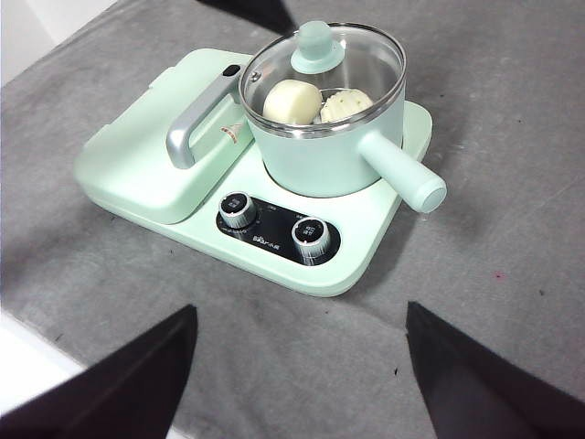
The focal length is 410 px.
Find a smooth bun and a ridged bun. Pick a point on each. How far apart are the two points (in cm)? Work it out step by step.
Smooth bun: at (291, 101), depth ≈ 40.5 cm
Ridged bun: at (347, 104), depth ≈ 38.8 cm
Offset in the image plane ≈ 5.4 cm
Depth offset = 40.5 - 38.8 = 1.7 cm
Straight-line distance = √(offset in the image plane² + depth offset²) = √(5.4² + 1.7²) = 5.7 cm
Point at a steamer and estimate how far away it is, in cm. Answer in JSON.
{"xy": [320, 160], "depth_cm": 36.9}
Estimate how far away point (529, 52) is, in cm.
57.0
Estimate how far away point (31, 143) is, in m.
0.66
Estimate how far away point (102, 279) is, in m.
0.47
